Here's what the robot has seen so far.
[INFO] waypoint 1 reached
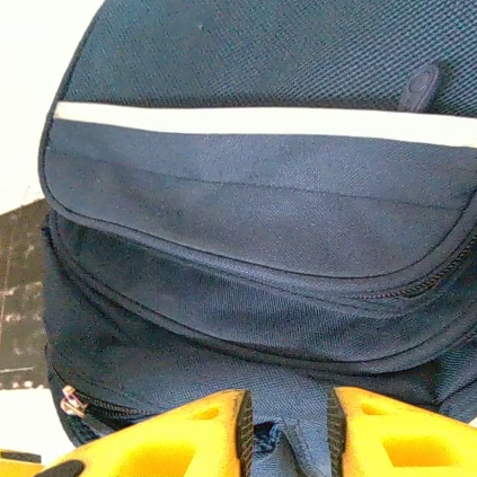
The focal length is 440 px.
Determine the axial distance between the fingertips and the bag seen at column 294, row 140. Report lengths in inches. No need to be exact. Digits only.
4
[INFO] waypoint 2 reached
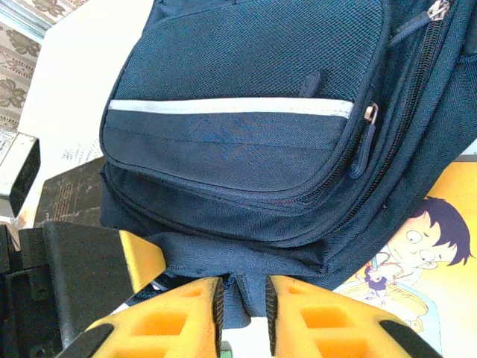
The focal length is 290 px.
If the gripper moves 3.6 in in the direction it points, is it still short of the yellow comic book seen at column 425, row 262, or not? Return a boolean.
False
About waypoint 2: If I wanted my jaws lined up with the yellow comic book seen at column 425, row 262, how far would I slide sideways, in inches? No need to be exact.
right: 4
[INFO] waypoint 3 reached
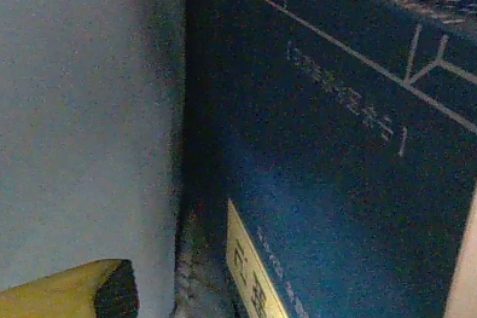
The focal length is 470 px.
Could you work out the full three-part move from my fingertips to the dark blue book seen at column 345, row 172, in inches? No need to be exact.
right: 0, up: 1, forward: 0
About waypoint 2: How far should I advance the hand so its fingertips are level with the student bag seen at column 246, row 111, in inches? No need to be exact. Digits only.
5
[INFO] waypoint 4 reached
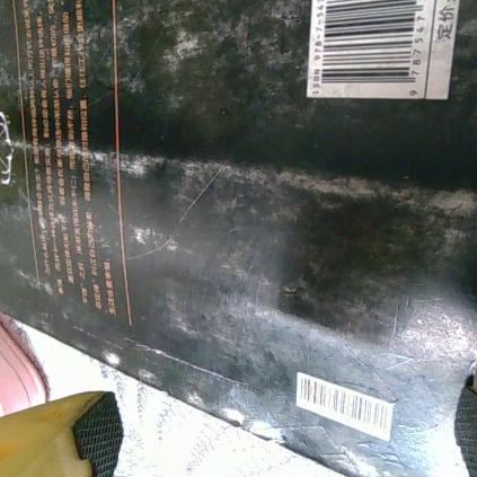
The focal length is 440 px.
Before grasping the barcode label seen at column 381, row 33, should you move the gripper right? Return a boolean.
True
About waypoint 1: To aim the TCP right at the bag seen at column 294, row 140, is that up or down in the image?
up
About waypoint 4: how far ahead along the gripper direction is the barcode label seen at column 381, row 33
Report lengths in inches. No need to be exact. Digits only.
1
